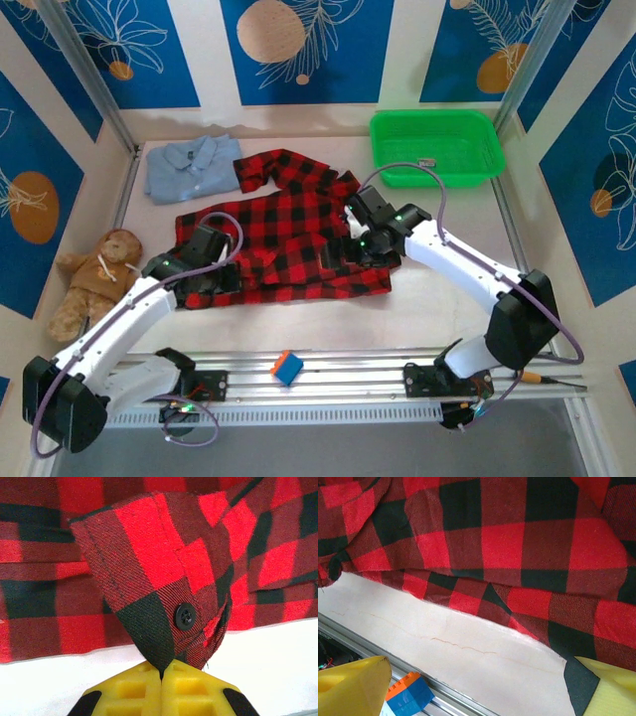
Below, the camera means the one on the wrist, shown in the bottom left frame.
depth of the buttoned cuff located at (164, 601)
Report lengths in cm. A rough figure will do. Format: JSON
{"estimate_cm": 8}
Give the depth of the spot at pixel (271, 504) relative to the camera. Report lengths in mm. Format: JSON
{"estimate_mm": 179}
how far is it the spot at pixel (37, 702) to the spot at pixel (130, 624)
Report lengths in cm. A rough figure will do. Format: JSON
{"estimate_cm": 17}
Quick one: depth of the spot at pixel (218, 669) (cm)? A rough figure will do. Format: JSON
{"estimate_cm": 22}
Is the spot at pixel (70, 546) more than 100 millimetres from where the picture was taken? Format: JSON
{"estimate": true}
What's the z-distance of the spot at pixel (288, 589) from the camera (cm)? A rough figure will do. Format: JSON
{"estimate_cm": 22}
